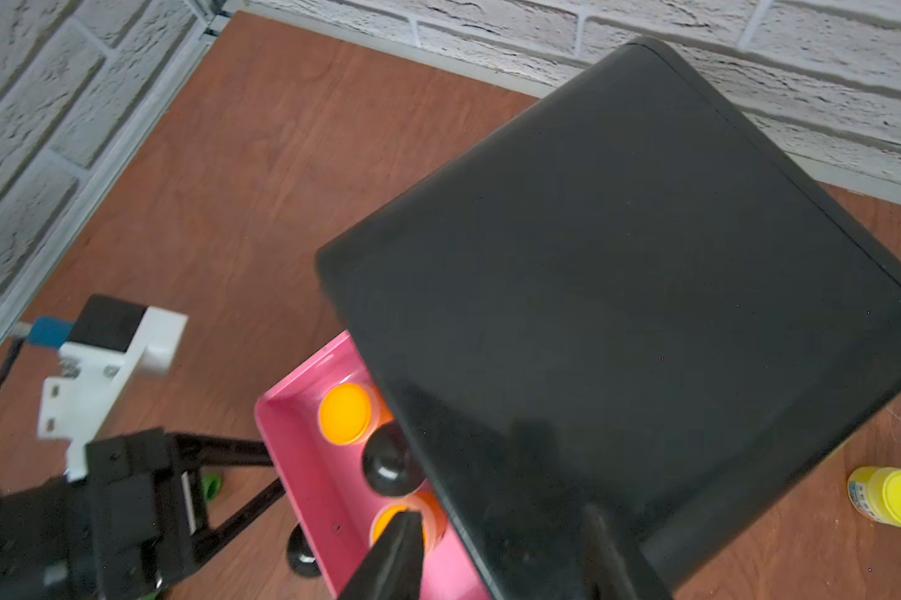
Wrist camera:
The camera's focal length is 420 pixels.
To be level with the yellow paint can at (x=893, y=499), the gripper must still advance 12.7 centimeters.
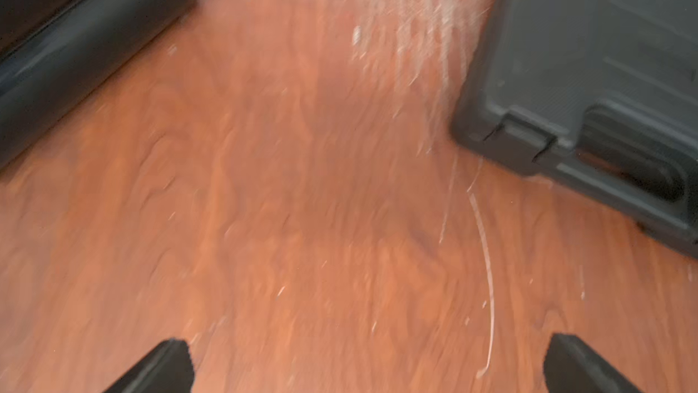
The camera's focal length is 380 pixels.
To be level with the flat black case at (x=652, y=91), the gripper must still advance 19.0 centimeters.
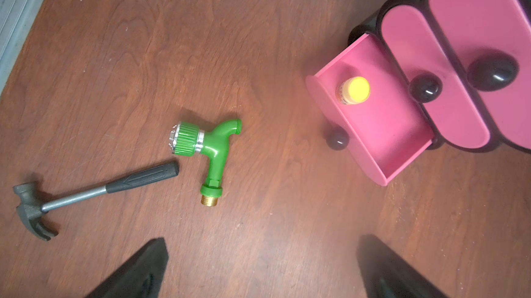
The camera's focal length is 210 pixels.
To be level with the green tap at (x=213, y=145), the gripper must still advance 15.1 centimeters.
